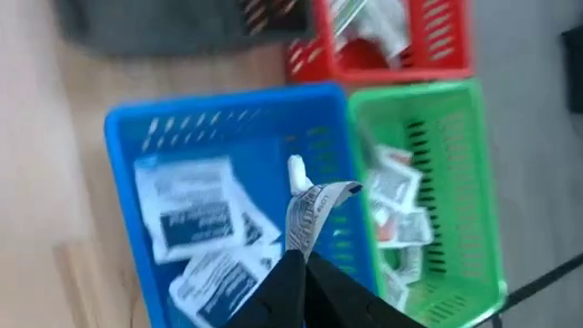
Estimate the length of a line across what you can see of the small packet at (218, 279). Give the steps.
Actual size ≈ 4.7 cm
Opposite edges: (185, 313), (247, 251)
Apparent size = sqrt((247 - 185)^2 + (313 - 251)^2) = 88 px
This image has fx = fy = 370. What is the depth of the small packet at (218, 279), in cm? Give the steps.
Distance = focal length * actual size / apparent size = 370 * 4.7 / 88 = 19.8 cm
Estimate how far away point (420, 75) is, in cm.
20.3
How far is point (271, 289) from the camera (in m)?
0.08
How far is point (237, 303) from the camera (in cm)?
20.5
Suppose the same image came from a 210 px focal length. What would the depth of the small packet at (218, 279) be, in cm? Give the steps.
Distance = focal length * actual size / apparent size = 210 * 4.7 / 88 = 11.2 cm
